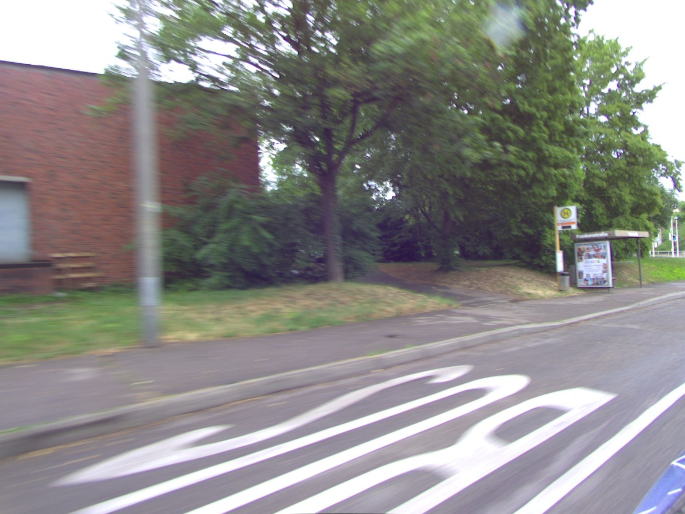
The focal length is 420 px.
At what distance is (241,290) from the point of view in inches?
445

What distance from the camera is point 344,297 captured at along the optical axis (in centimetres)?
1121

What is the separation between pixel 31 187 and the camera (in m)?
11.6

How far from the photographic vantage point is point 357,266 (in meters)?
15.0

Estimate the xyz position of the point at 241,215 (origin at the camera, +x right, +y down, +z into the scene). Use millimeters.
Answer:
(-2937, -1156, 12342)

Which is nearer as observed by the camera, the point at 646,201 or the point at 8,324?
the point at 8,324

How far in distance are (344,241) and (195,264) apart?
4767 millimetres

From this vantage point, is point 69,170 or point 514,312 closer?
point 514,312

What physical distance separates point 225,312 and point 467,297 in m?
8.79

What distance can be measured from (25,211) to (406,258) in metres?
21.6

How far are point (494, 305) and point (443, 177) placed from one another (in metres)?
6.57

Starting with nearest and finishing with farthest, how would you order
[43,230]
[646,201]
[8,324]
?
1. [8,324]
2. [43,230]
3. [646,201]

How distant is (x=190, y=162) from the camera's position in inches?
568

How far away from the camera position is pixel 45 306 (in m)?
9.68

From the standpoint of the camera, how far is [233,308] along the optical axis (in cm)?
933

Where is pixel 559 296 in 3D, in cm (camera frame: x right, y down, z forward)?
(796, 139, 1558)

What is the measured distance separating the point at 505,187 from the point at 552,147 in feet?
21.0

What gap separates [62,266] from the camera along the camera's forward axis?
11.9m

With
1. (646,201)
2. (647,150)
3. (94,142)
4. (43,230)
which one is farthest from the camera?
(646,201)

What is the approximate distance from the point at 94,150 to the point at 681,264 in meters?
35.0

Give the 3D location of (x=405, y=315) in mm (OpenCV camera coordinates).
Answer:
(1529, 1360, 10265)

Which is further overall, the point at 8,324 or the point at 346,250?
the point at 346,250

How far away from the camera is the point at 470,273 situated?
18.8 m
